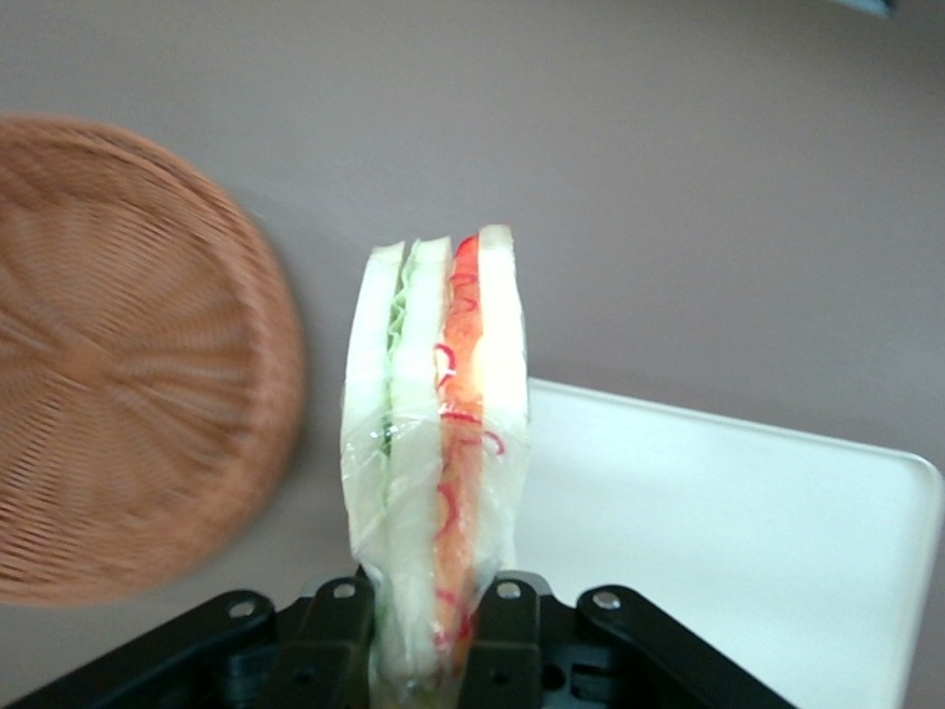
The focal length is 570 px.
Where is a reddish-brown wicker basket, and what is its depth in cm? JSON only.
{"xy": [132, 355], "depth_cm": 38.3}
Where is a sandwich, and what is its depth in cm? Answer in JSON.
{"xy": [437, 445], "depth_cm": 13.7}
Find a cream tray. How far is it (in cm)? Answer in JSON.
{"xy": [737, 532], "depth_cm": 44.4}
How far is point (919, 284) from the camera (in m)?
0.453
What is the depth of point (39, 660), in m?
0.397
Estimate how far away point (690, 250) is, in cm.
43.3
